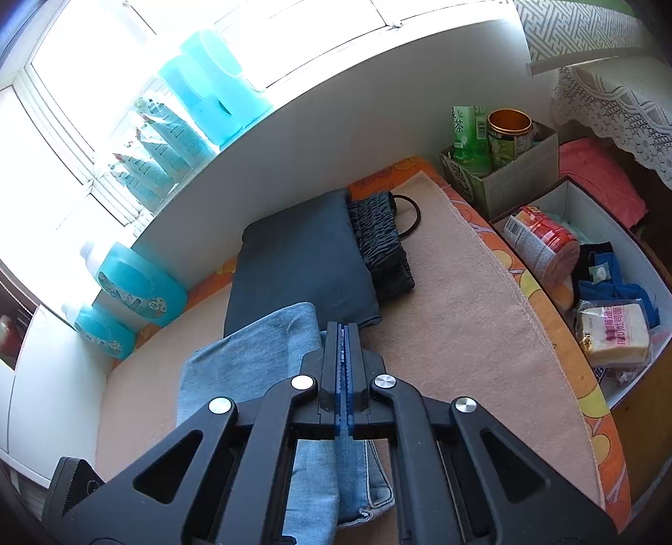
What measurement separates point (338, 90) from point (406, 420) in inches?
16.19

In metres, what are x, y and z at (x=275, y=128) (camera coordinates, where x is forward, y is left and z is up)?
(0.355, 0.095, 0.223)

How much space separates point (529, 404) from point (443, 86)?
45.3 cm

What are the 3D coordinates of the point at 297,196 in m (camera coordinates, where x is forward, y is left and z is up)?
(0.447, 0.069, 0.135)

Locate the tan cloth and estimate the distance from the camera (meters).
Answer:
[463, 302], 0.229 meters

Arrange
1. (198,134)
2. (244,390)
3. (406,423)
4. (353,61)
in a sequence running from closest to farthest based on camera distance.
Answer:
1. (406,423)
2. (244,390)
3. (353,61)
4. (198,134)

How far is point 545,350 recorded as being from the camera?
0.159 metres

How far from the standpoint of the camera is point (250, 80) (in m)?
0.371

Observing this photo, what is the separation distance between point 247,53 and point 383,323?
116.6cm

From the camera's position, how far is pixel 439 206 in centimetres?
31.6

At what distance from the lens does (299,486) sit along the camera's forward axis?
0.140 m

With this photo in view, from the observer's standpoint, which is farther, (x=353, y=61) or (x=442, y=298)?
(x=353, y=61)

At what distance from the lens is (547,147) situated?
280 mm

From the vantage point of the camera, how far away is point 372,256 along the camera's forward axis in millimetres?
261

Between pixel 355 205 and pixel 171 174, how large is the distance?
18.29 inches

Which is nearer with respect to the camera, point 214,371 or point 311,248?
point 214,371

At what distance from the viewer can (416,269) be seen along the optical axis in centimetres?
28.2

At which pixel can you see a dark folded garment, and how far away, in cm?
[302,268], 30.6 cm

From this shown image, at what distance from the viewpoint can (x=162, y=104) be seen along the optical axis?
1.302 ft
